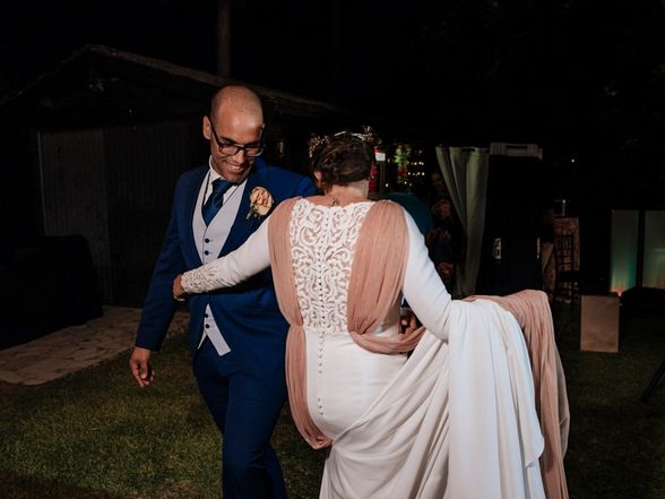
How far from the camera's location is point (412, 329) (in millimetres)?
2282

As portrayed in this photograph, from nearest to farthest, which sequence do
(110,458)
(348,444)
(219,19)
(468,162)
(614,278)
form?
(348,444), (110,458), (468,162), (614,278), (219,19)

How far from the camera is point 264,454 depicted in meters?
2.48

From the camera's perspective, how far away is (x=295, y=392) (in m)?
2.37

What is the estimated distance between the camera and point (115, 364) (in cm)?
674

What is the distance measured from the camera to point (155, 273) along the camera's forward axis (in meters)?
2.88

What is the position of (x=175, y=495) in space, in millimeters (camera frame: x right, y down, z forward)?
(-955, 1497, 3705)

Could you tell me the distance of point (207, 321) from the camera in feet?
8.69

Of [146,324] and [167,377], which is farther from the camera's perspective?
[167,377]

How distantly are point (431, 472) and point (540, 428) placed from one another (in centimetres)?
42

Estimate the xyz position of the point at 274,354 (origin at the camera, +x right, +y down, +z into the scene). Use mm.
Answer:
(-245, 442, 2548)

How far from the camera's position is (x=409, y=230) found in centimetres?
206

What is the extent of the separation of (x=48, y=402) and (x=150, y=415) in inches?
47.5

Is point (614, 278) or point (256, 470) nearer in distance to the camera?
point (256, 470)

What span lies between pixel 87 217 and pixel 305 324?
949cm

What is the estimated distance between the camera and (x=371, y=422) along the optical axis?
2.18 m

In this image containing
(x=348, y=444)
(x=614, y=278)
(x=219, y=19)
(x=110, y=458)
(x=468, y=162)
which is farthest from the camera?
(x=219, y=19)

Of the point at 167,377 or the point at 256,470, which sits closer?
the point at 256,470

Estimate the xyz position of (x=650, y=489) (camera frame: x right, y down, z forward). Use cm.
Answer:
(197, 149, 371)

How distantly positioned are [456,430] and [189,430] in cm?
320

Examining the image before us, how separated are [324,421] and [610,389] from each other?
4412mm

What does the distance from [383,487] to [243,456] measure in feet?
1.90

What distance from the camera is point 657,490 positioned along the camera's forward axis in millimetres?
3690
